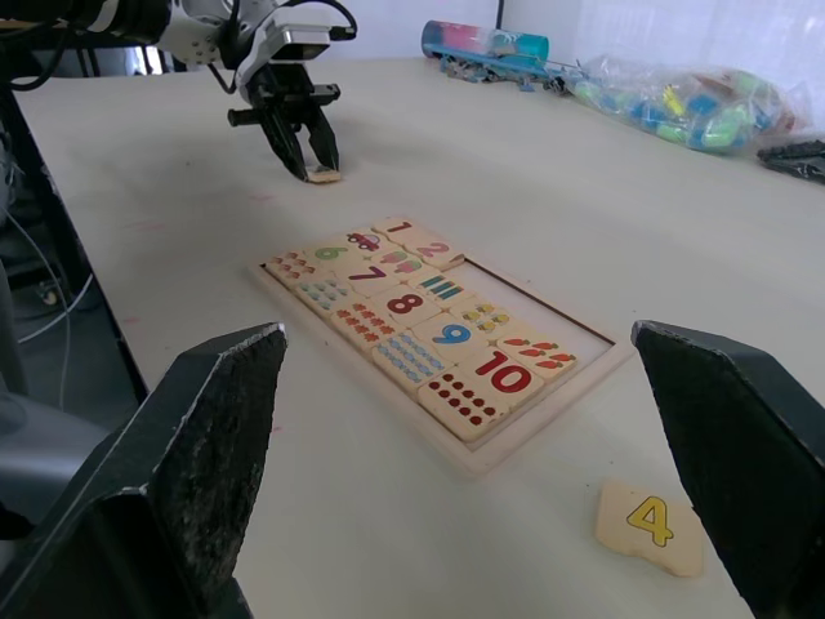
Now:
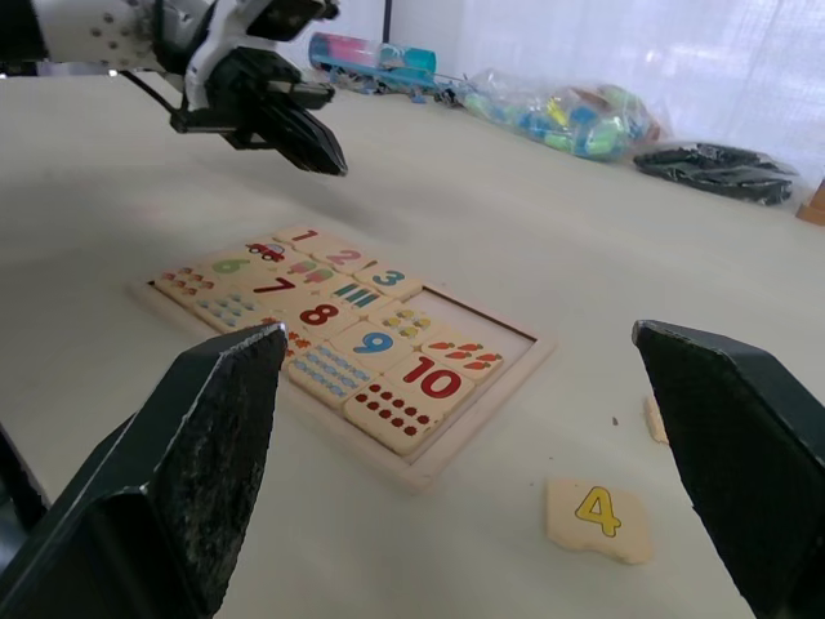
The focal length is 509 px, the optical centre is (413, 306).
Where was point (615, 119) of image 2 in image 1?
[739, 108]
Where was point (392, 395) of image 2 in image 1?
[463, 385]
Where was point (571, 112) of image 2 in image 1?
[689, 101]
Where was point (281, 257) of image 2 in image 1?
[376, 246]
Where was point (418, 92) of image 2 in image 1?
[527, 79]
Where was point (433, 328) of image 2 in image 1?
[511, 324]
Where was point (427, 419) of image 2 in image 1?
[493, 411]
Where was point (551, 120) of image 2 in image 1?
[666, 110]
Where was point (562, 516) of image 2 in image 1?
[614, 519]
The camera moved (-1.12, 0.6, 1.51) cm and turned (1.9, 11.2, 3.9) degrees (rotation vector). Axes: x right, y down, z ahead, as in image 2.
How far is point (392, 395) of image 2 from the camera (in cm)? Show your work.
Same point in image 1: (463, 385)
Lens distortion: small
Corrected for the turn = (463, 385) rotated by (-1.9, -11.2, -3.9) degrees = (369, 402)
Parallax in x = 369 − 392 = -23 px
Pixels from centre = 369 − 413 = -44 px
Depth = (focal length × move right − pixels from centre × move ahead) ÷ parallax = (509 × (-1.12) − (-44) × 1.51) ÷ (-23) = (-570.08 − (-66.44)) ÷ (-23) = -503.64 ÷ (-23) = 21.9 cm
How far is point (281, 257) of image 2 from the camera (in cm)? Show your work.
Same point in image 1: (376, 246)
Lens distortion: small
Corrected for the turn = (376, 246) rotated by (-1.9, -11.2, -3.9) degrees = (270, 268)
Parallax in x = 270 − 281 = -11 px
Pixels from centre = 270 − 413 = -143 px
Depth = (focal length × move right − pixels from centre × move ahead) ÷ parallax = (509 × (-1.12) − (-143) × 1.51) ÷ (-11) = (-570.08 − (-215.93)) ÷ (-11) = -354.15 ÷ (-11) = 32.2 cm
